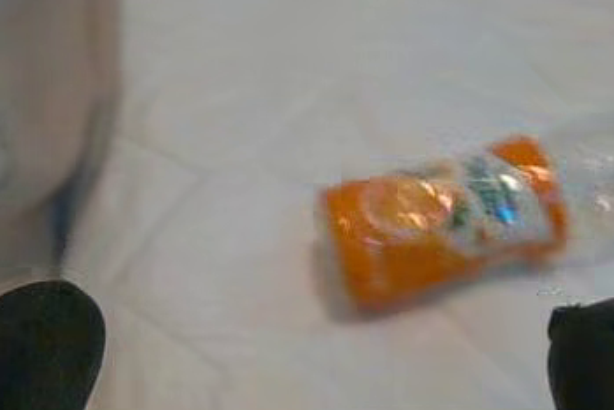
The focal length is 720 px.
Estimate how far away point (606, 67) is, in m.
0.405
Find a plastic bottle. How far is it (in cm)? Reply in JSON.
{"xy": [579, 189], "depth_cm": 33.4}
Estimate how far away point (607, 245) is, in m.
0.332
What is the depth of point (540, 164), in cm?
30.1
